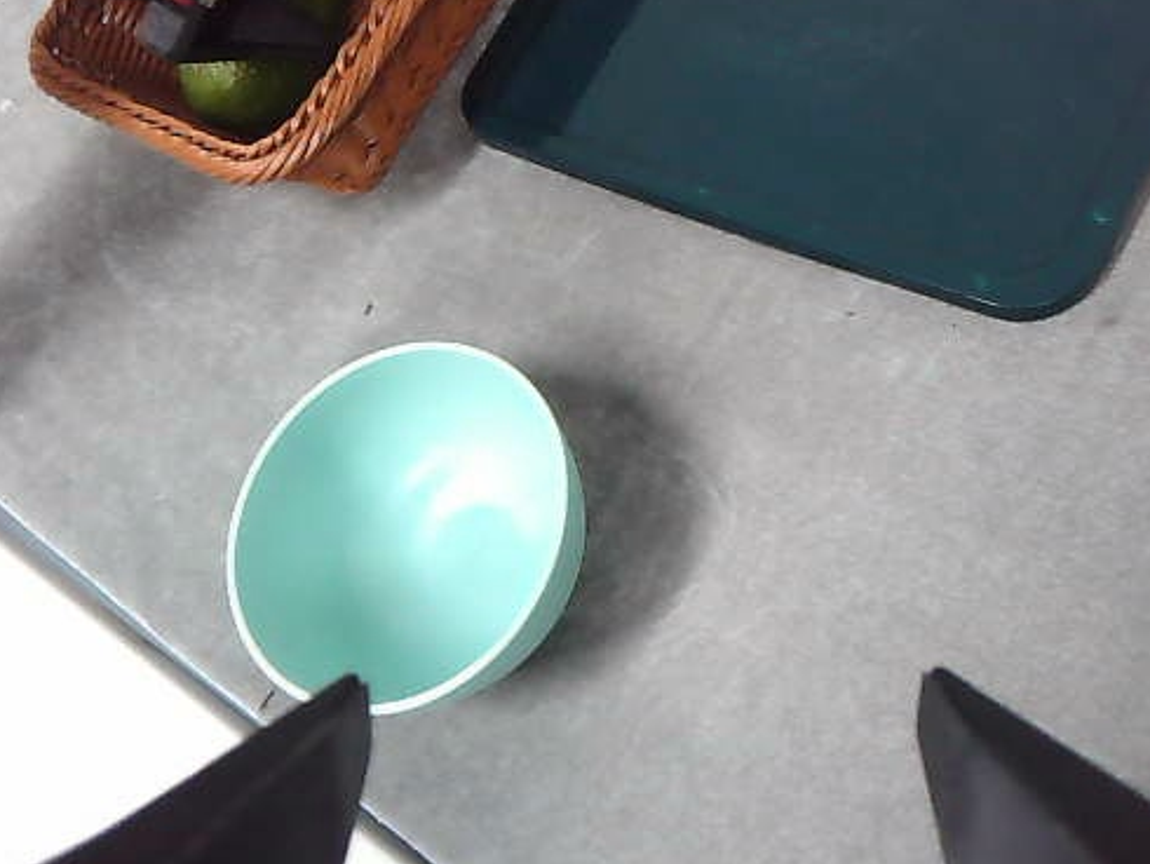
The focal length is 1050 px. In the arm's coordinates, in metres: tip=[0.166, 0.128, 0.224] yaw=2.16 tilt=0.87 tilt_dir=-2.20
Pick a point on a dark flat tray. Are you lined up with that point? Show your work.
Dark flat tray: pixel (883, 83)
Where the gripper would land if lowered straight down: (919, 847)
Gap right in the image ~ 0.014 m (as if seen from straight overhead; perspective puts the point's pixel left of the landing spot)
Gap up in the image ~ 0.257 m
Image right, in the arm's axes = (cos(yaw), sin(yaw)) = (cos(2.16), sin(2.16)) = (-0.556, 0.831)
Image up, in the arm's axes = (-sin(yaw), cos(yaw)) = (-0.831, -0.556)
Move = gap right * image right + gap up * image up = 0.014 * (-0.556, 0.831) + 0.257 * (-0.831, -0.556) = (-0.221, -0.131) m
New position = tip + move = (0.166, 0.128) + (-0.221, -0.131) = (-0.055, -0.003) m
Distance to move = sqrt((-0.221)**2 + (-0.131)**2) = 0.257 m
Lined up (within 0.02 m)? 0.257 >= 0.02, so no
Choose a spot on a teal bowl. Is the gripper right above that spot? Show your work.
Teal bowl: pixel (402, 529)
Where the gripper would land if lowered straight down: (919, 847)
Gap right in the image ~ -0.171 m
Gap up in the image ~ 0.109 m
Image right, in the arm's axes = (cos(yaw), sin(yaw)) = (cos(2.16), sin(2.16)) = (-0.556, 0.831)
Image up, in the arm's axes = (-sin(yaw), cos(yaw)) = (-0.831, -0.556)
Move = gap right * image right + gap up * image up = -0.171 * (-0.556, 0.831) + 0.109 * (-0.831, -0.556) = (0.004, -0.203) m
New position = tip + move = (0.166, 0.128) + (0.004, -0.203) = (0.170, -0.075) m
Distance to move = sqrt(0.004**2 + (-0.203)**2) = 0.203 m
Lined up (within 0.02 m)? 0.203 >= 0.02, so no
